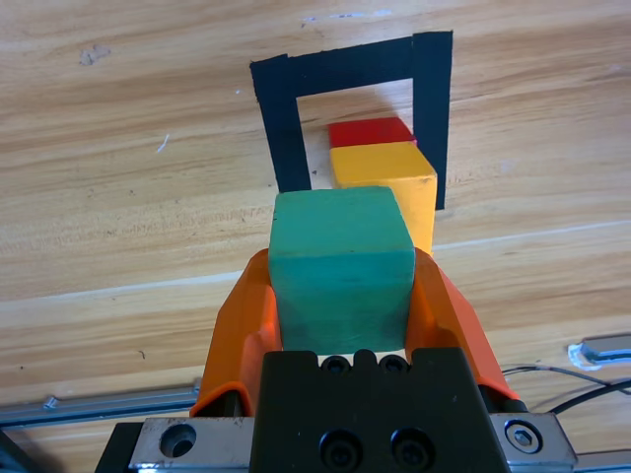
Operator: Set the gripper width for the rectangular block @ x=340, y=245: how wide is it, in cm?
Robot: approx. 4.0 centimeters
